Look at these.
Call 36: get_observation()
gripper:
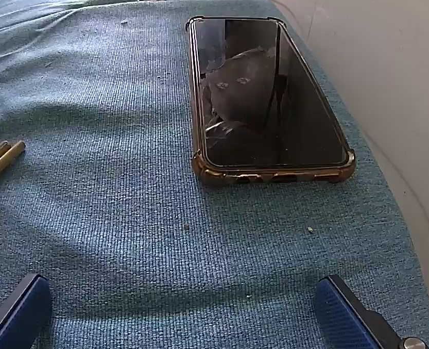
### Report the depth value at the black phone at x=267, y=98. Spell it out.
seventeen centimetres

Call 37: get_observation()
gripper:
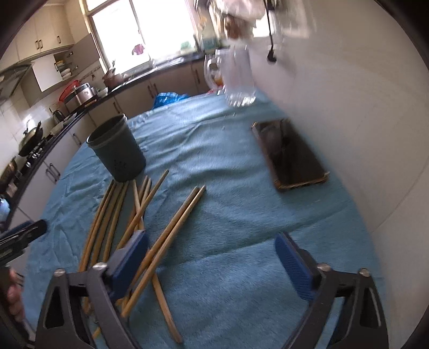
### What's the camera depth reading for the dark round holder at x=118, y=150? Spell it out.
twenty-three centimetres

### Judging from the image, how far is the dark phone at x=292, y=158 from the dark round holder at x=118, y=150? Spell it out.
twenty-seven centimetres

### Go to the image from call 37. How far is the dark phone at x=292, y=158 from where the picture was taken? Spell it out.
twenty-one centimetres

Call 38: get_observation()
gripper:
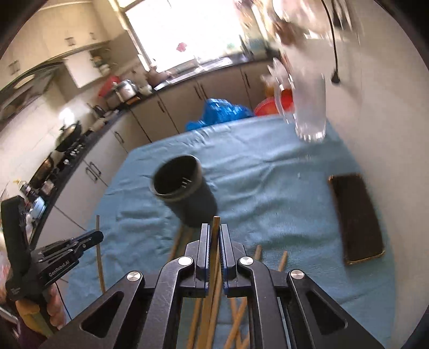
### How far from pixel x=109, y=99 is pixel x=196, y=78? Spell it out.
ninety-one centimetres

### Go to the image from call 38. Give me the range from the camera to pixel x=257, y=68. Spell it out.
ninety-nine centimetres

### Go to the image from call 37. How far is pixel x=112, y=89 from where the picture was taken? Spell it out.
one hundred twenty-nine centimetres

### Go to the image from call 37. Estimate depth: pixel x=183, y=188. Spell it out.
twenty-three centimetres

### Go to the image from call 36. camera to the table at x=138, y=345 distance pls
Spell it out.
ten centimetres

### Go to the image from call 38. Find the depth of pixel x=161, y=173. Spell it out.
twenty-six centimetres

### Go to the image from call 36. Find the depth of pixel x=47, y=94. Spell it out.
seventeen centimetres

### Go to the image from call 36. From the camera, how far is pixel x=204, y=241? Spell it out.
twelve centimetres

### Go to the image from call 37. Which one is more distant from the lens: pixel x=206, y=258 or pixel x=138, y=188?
pixel x=138, y=188

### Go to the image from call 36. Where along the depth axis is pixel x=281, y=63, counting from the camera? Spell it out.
nineteen centimetres

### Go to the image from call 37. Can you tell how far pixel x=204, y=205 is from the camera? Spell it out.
twenty-one centimetres

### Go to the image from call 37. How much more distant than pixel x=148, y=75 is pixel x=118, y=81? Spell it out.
twenty-five centimetres

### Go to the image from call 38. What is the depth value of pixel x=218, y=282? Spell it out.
twenty centimetres

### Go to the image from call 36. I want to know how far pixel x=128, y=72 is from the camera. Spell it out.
nineteen centimetres

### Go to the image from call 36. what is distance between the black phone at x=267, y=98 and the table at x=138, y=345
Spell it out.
fourteen centimetres

